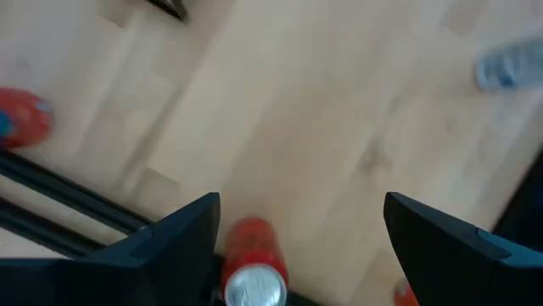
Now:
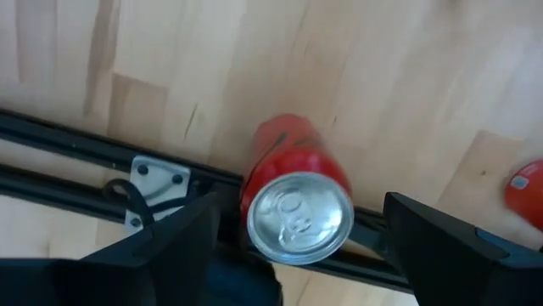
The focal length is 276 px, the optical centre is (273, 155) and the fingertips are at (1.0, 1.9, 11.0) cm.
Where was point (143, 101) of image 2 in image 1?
[160, 189]
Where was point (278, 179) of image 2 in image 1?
[248, 268]
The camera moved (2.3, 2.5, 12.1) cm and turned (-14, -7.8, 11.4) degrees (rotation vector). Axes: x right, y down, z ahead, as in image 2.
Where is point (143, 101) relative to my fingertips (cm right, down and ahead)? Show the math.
Same point in image 1: (160, 189)
Lens distortion: small
Corrected for the turn = (160, 189) rotated by (14, 7.8, -11.4) degrees = (204, 139)
Disparity in x = 204 - 143 = 61 px
Pixels from centre = 204 - 273 = -69 px
Depth = (focal length · move right - pixels from centre · move ahead) / disparity = (276 · 2.3 - (-69) · 12.1) / 61 = (634.8 - (-834.9)) / 61 = 1469.7 / 61 = 24.1 cm
Right of the camera ≈ -11.5 cm
Down from the camera ≈ -4.8 cm
Offset = (right, down, depth) - fingertips = (-11.5, -4.8, 24.1) - (1.0, 1.9, 11.0) = (-12.5, -6.7, 13.1) cm
Is that point where the fingertips would close? no
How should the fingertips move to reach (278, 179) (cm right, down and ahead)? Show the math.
Same point in image 1: (248, 268)
Lens distortion: small, but there's too little parallax to triangulate reliably
Depth ≈ 14.2 cm
Right of the camera = (x - centre x) · depth / focal length = (278 - 273) · 14.2 / 276 = 0.3 cm
Down from the camera = (y - centre y) · depth / focal length = (179 - 155) · 14.2 / 276 = 1.2 cm
Offset = (right, down, depth) - fingertips = (0.3, 1.2, 14.2) - (1.0, 1.9, 11.0) = (-0.7, -0.7, 3.2) cm
Is that point where the fingertips would close? no
